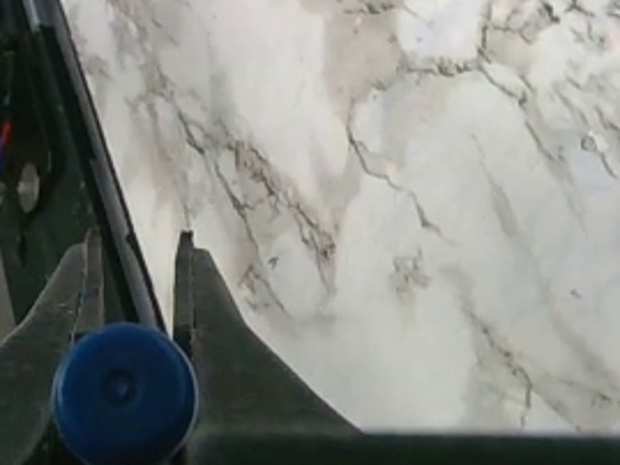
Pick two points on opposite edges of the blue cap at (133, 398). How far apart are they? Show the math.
True span ≈ 1.3 cm
Endpoints: (54, 398), (197, 398)
Apparent span = 197 − 54 = 143 px
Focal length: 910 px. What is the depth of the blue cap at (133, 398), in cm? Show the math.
Depth = focal length × true span ÷ apparent span = 910 × 1.3 ÷ 143 = 8.3 cm
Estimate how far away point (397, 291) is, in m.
0.284
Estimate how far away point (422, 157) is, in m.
0.278
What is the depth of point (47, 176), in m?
0.530
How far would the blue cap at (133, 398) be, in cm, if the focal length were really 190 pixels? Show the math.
Depth = focal length × true span ÷ apparent span = 190 × 1.3 ÷ 143 = 1.7 cm
